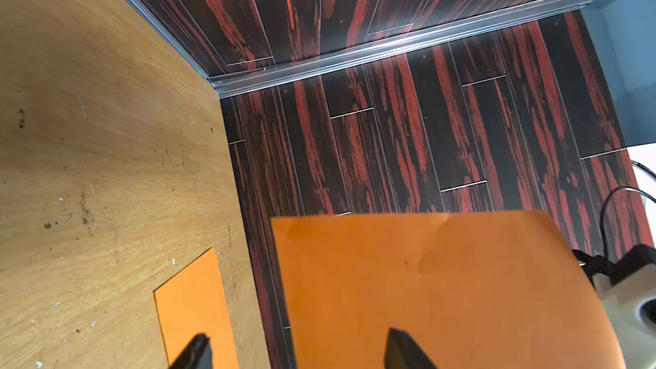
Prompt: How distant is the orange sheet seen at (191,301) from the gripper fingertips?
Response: 34.1cm

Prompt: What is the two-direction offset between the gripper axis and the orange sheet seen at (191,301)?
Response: 13.2cm left and 22.6cm down

